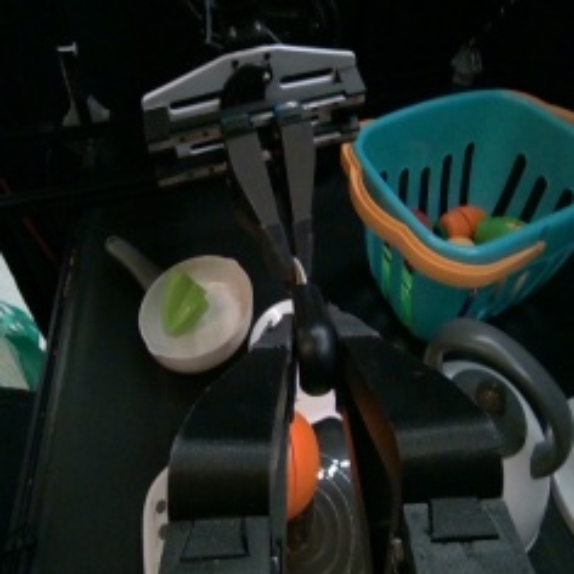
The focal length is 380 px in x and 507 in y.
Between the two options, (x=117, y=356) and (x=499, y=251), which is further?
(x=117, y=356)

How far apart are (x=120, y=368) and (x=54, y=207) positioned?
0.908 ft

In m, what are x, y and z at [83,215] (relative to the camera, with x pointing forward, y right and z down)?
(0.569, -0.302, -0.080)

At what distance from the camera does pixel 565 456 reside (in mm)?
240

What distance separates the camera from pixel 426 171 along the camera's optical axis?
1.475 feet

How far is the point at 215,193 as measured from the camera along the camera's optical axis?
0.588 meters

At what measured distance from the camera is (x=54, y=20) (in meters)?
0.553

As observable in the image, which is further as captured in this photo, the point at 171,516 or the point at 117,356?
the point at 117,356

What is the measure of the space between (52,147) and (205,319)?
413mm

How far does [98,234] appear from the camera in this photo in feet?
1.767

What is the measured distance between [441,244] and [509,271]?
0.177 feet

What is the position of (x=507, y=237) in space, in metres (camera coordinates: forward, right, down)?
(0.290, 0.169, -0.029)

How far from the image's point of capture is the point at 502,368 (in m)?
0.244

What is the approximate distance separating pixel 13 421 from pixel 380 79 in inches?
27.06

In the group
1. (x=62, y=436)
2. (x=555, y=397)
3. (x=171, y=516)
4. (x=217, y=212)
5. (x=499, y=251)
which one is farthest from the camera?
(x=217, y=212)

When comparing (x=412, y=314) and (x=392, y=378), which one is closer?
(x=392, y=378)

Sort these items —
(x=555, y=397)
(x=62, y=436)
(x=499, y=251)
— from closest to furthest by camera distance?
(x=555, y=397) < (x=499, y=251) < (x=62, y=436)

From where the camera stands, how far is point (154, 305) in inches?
16.33

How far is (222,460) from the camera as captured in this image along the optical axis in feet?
0.237

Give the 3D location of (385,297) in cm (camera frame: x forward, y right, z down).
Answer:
(41.4, 10.7, 0.9)

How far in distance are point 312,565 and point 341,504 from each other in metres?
0.038

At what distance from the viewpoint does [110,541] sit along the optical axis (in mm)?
300

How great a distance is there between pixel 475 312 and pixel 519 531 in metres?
0.328
